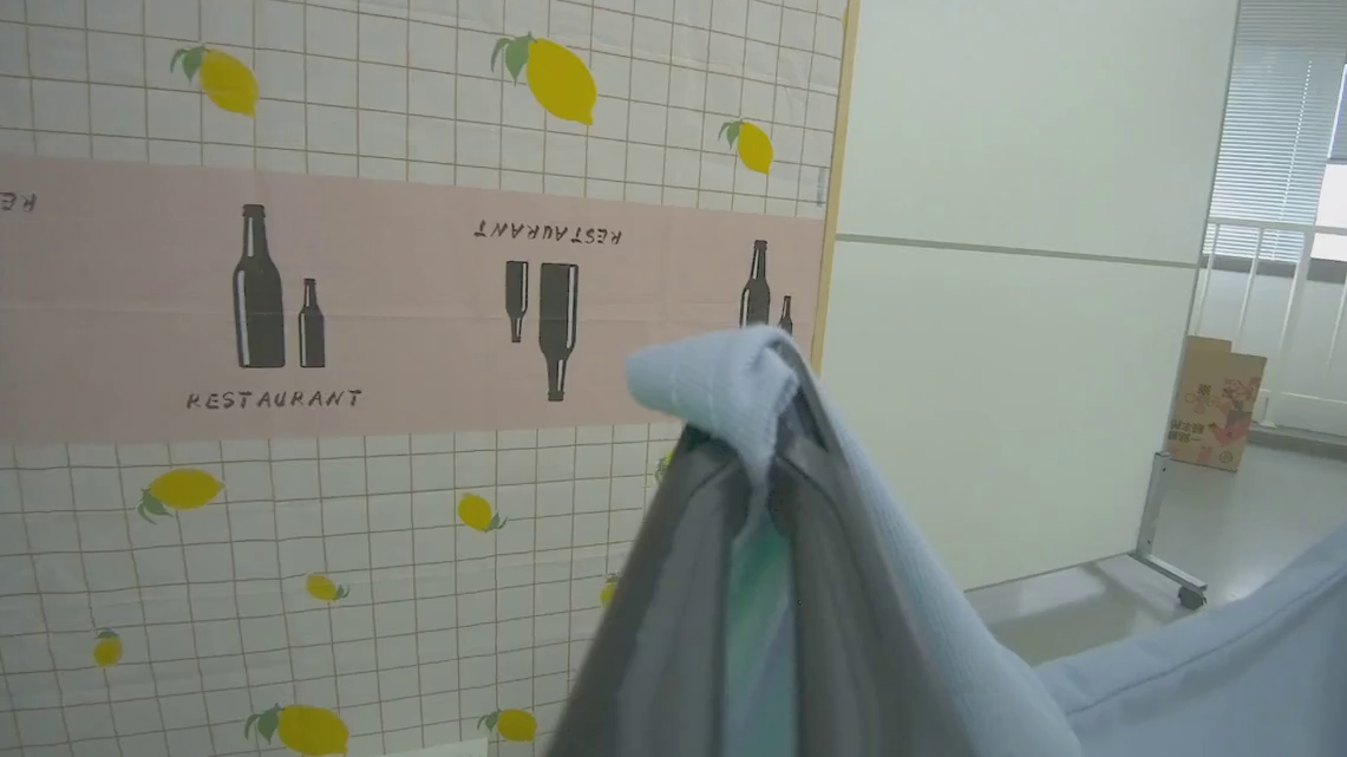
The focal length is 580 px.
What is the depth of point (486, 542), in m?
0.75
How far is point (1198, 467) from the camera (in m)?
2.49
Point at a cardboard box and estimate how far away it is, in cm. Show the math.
Position in the image: (1205, 430)
Opposite edges: (1202, 464), (1228, 341)
Apparent span = √((1228 - 1202)² + (464 - 341)²) = 126 px
Real span ≈ 55.1 cm
Distance from the camera = focal length × real span / apparent span = 580 × 55.1 / 126 = 253.6 cm
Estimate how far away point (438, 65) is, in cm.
63.0
